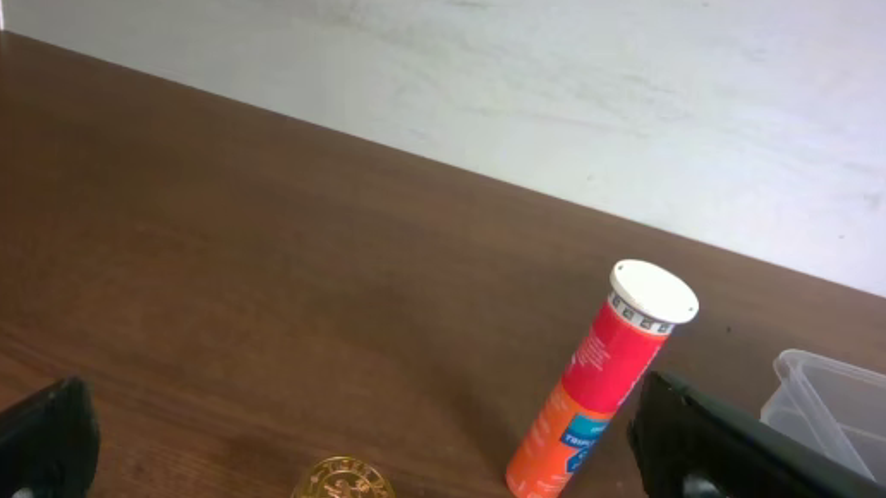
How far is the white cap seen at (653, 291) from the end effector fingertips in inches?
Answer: 6.3 inches
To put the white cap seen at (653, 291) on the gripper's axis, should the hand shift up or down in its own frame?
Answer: Down
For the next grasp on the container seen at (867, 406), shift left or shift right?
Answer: Right
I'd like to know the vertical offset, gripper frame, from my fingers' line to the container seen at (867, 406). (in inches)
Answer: Down: 5.4 inches
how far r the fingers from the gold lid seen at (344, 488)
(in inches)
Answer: 7.6 inches
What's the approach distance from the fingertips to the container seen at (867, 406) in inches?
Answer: 5.2 inches
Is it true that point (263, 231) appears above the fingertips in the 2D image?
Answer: Yes
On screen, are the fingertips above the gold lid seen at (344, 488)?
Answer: Yes
